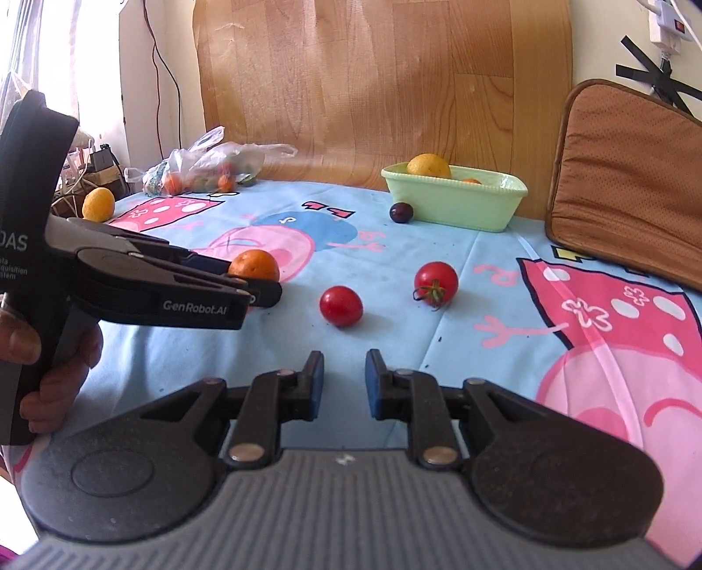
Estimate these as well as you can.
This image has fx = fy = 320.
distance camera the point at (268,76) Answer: ~53.6 centimetres
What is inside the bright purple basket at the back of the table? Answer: The basket is pale green, not purple, and it has orange-yellow fruit in it.
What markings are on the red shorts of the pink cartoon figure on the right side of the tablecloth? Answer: White spots and flower outlines
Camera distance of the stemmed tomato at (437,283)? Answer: ~19.6 centimetres
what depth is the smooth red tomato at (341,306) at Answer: ~18.5 centimetres
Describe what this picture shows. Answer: A hand-held black gripper holds a round orange fruit over a table with a cartoon-patterned cloth, where tomatoes, a small dark fruit and a basket of fruit sit, with another gripper's jaws in the foreground.
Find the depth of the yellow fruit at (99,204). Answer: ~42.1 centimetres
